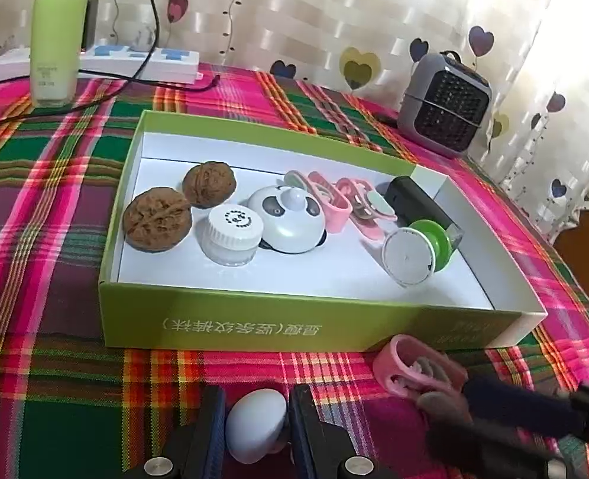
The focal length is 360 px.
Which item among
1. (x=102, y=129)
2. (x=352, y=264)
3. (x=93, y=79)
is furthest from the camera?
(x=93, y=79)

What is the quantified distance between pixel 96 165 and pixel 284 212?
12.3cm

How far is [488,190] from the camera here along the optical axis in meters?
0.452

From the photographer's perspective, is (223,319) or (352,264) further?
(352,264)

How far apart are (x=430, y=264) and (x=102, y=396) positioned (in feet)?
0.555

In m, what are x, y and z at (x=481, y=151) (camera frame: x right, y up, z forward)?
(0.372, 0.187, 0.649)

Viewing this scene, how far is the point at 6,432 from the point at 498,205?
51.0 centimetres

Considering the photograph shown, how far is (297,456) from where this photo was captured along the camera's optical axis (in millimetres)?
83

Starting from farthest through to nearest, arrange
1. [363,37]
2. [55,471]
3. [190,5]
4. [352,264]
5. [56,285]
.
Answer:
1. [363,37]
2. [190,5]
3. [352,264]
4. [56,285]
5. [55,471]

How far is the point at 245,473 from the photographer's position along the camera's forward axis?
102 mm

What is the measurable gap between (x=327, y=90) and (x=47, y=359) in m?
0.528

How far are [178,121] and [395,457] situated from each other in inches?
8.50

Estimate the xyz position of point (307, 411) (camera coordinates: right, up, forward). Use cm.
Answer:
(0.4, -4.8, 9.5)

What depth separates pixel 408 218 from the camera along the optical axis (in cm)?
25.1

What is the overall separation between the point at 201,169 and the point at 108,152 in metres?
0.082

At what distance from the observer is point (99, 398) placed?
103 mm

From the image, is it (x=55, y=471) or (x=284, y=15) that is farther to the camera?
(x=284, y=15)

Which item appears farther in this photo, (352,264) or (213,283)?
(352,264)

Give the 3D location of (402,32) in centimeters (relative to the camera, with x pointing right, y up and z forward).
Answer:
(18.7, 35.6, 52.8)

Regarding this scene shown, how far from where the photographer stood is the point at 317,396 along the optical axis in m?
0.134

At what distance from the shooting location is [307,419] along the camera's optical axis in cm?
9.1

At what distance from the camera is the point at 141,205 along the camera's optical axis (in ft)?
0.485

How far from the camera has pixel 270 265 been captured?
0.182 metres
